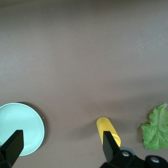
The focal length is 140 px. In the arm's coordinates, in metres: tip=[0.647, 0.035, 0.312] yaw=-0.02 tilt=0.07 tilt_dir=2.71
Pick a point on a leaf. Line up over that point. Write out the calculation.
Leaf: pixel (158, 129)
Going straight down, the gripper lands at: (75, 93)
Error right in the picture: about 0.289 m
Error up in the picture: about -0.125 m
Picture right, in the arm's axes = (cos(yaw), sin(yaw)) = (cos(-0.02), sin(-0.02)) = (1.000, -0.020)
Picture up, in the arm's axes = (-sin(yaw), cos(yaw)) = (0.020, 1.000)
Move = error right * picture right + error up * picture up = 0.289 * (1.000, -0.020) + (-0.125) * (0.020, 1.000) = (0.286, -0.131) m
Goal = tip + move = (0.647, 0.035) + (0.286, -0.131) = (0.933, -0.096) m
Length of the move = sqrt(0.286^2 + (-0.131)^2) = 0.315 m
Lined up to begin with (within 0.02 m)? 0.315 >= 0.02, so no
